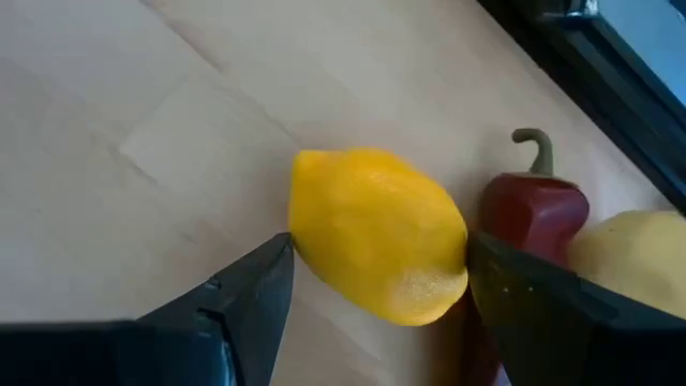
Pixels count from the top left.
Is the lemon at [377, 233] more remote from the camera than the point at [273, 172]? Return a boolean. false
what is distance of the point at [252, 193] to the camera The depth is 13.5 cm.
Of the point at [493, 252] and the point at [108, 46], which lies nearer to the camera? Closer: the point at [493, 252]
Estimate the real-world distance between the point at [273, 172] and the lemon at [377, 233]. Somewhere around 5.7 cm.
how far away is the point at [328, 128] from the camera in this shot 14.1 cm, roughly.
